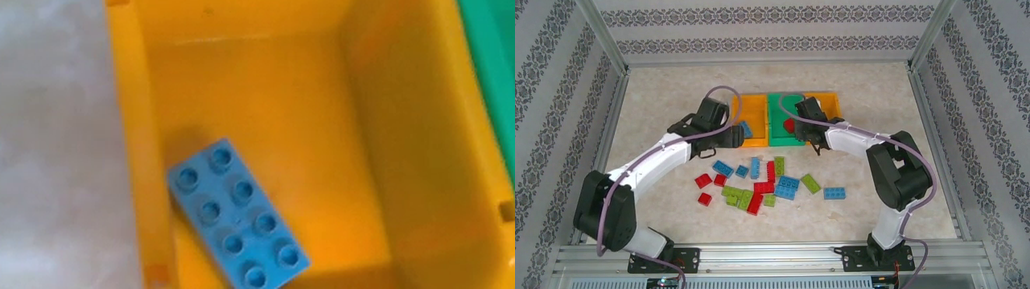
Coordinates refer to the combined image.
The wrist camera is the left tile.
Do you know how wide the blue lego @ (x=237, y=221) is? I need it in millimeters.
32 mm
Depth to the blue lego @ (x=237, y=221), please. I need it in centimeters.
21.9 cm
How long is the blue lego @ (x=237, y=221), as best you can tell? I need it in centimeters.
6.3 cm
